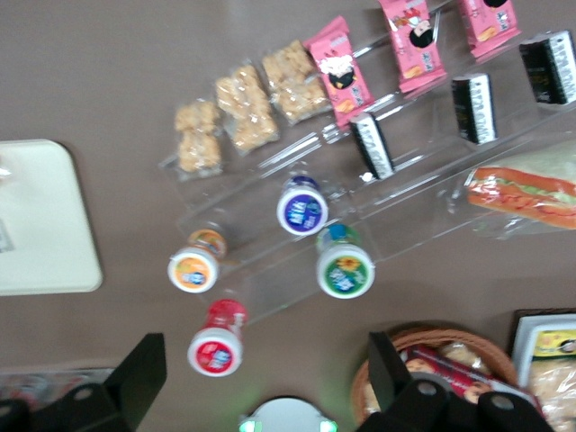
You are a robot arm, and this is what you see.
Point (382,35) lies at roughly 48.2 cm from the camera.
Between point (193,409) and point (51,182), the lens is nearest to point (51,182).
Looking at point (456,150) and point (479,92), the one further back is point (456,150).
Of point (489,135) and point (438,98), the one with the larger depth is point (438,98).
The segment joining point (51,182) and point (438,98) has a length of 62.0 cm.
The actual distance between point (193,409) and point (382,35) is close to 76.4 cm.
